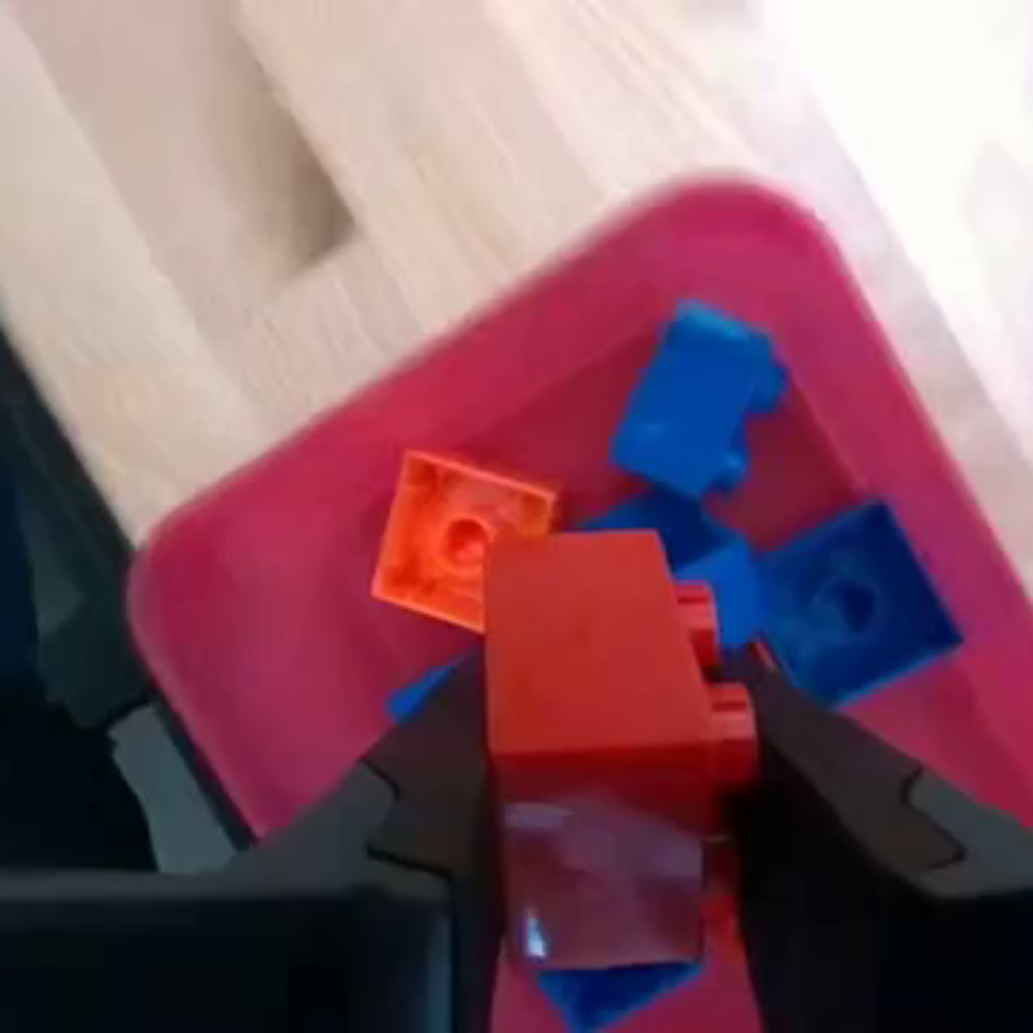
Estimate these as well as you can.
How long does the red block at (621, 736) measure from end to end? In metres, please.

Approximately 0.042 m

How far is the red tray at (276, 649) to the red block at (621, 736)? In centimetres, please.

Approximately 15.5 cm

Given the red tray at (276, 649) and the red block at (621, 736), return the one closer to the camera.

The red block

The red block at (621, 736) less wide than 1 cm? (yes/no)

No

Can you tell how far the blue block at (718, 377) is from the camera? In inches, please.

Approximately 6.3 in

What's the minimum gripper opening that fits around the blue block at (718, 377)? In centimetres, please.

Approximately 1.9 cm

